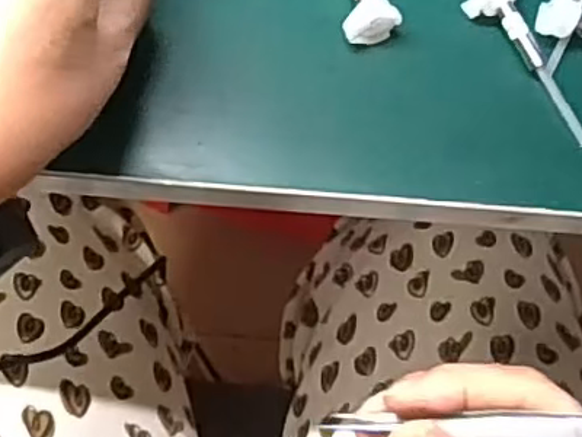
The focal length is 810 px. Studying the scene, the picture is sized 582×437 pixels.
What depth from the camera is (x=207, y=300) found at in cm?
91.1

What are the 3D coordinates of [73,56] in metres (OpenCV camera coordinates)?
(-0.056, -0.041, 0.201)

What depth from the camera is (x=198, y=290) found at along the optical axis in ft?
3.019

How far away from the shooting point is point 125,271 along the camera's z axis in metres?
0.539

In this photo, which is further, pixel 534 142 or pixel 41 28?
pixel 534 142

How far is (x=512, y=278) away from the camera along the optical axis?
528mm

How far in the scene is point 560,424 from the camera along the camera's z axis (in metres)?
0.258

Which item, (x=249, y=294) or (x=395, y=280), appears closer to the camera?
(x=395, y=280)

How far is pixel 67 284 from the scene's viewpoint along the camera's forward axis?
19.87 inches

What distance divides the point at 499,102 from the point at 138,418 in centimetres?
29.5

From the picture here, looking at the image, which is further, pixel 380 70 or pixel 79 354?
pixel 79 354

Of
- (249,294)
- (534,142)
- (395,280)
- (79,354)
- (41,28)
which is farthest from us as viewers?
(249,294)

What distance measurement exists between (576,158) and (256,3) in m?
0.123

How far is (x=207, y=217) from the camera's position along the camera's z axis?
0.981 m

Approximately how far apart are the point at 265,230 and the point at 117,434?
510 mm

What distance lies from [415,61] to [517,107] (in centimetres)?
3.8

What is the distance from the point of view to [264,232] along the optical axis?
96.3cm

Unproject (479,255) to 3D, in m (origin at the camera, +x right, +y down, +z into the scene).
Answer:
(0.119, 0.022, 0.533)

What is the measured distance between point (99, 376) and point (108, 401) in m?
0.015

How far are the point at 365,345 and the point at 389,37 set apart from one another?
0.275 metres

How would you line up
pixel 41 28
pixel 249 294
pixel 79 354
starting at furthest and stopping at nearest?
pixel 249 294
pixel 79 354
pixel 41 28

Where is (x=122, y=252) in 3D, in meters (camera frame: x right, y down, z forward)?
(-0.114, 0.022, 0.550)

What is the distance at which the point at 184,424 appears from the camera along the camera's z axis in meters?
0.502
